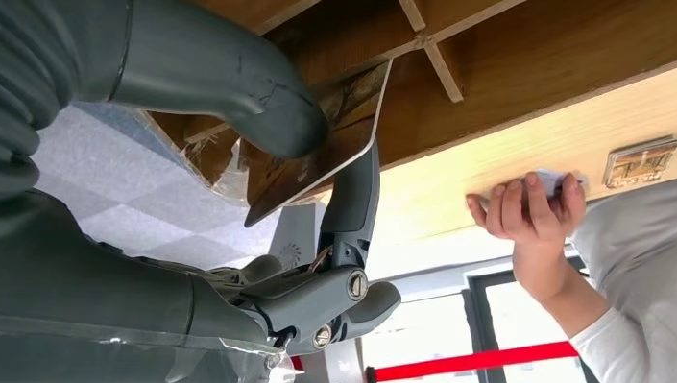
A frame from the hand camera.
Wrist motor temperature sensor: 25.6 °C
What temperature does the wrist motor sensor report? The wrist motor sensor reports a temperature of 25.6 °C.
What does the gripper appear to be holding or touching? The gripper is holding a thin, flat panel with a pale edge.
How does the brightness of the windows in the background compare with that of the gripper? The windows in the background are much brighter than the dark gripper.
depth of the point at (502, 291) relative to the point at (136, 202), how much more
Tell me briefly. The point at (502, 291) sits 1.43m further back.
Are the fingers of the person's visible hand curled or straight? Curled
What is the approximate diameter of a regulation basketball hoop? About 46 centimetres (18 inches)
